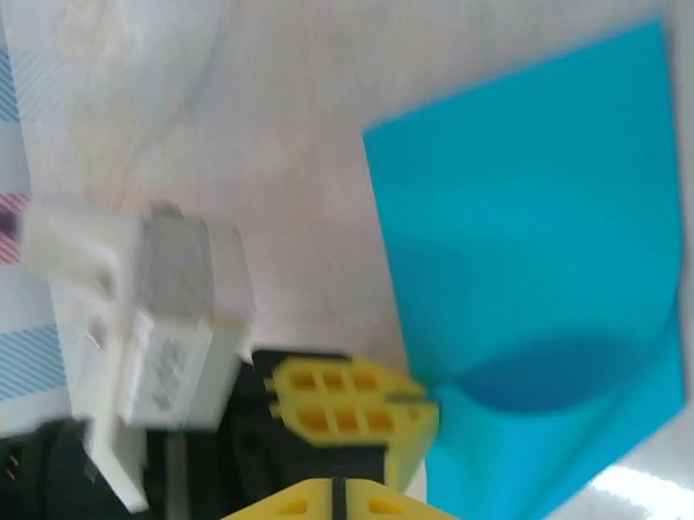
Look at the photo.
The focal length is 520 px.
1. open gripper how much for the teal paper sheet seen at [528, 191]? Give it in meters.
0.096 meters.
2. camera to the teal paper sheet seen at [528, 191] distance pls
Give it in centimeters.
15.5 centimeters.
